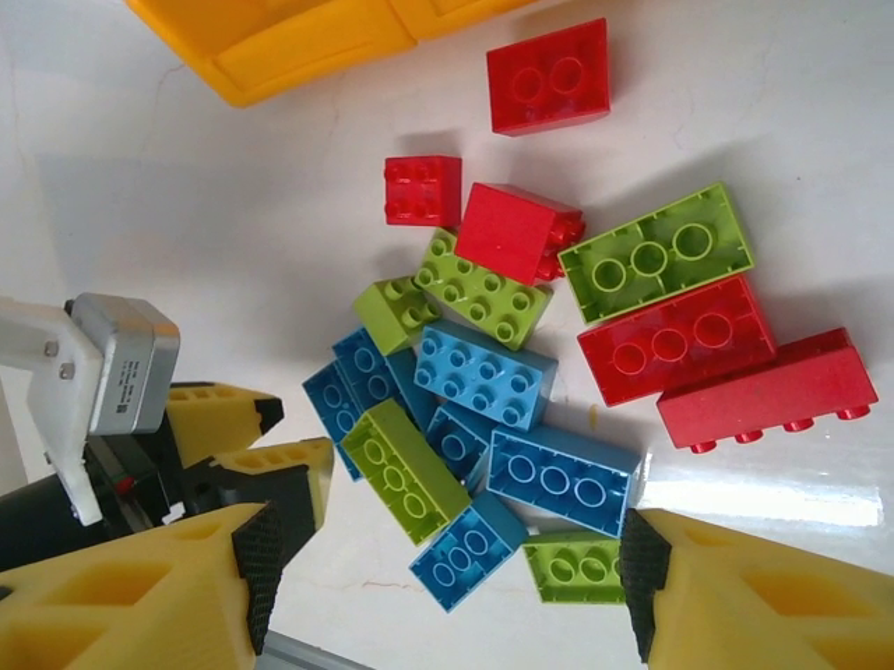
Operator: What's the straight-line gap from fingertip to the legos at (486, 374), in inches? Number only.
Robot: 6.3
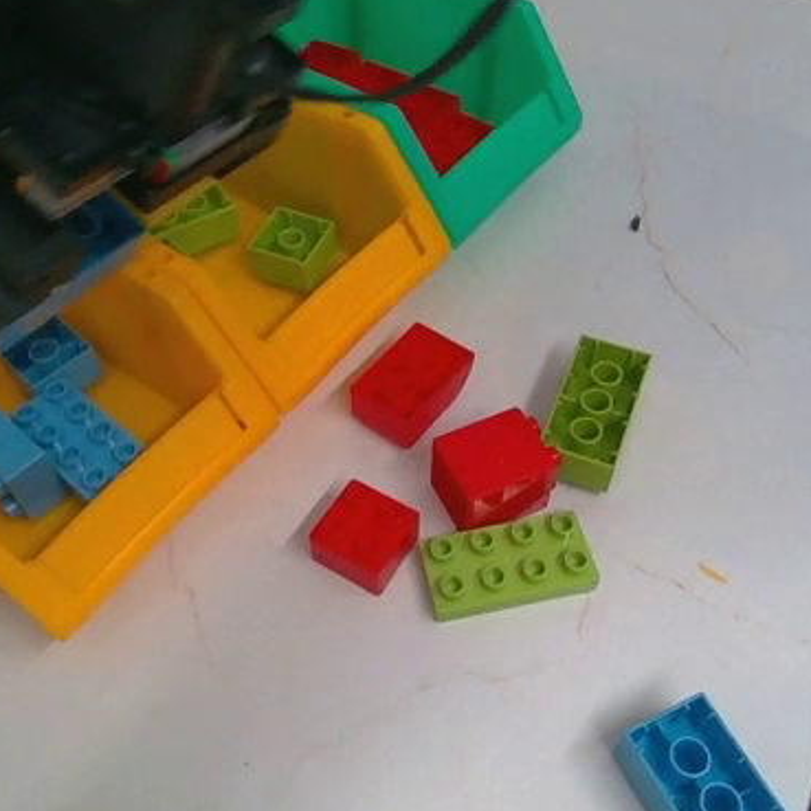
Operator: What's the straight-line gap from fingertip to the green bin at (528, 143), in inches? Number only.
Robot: 15.7
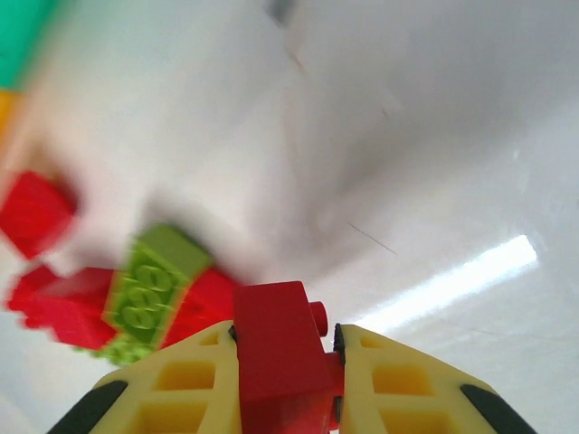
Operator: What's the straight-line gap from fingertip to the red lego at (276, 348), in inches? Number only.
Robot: 0.7
